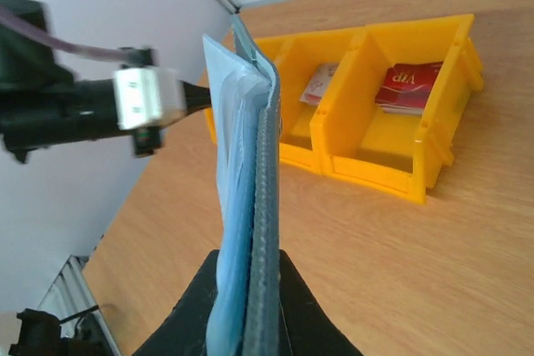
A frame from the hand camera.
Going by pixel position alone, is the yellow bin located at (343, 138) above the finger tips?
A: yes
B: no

A

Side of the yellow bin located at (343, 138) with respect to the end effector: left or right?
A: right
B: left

A

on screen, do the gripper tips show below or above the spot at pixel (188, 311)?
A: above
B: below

A

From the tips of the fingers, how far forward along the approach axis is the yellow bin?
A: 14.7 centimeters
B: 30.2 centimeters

B

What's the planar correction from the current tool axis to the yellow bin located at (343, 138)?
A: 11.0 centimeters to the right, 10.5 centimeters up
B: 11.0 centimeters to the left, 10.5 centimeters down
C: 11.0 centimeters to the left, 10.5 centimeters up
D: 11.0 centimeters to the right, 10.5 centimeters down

D

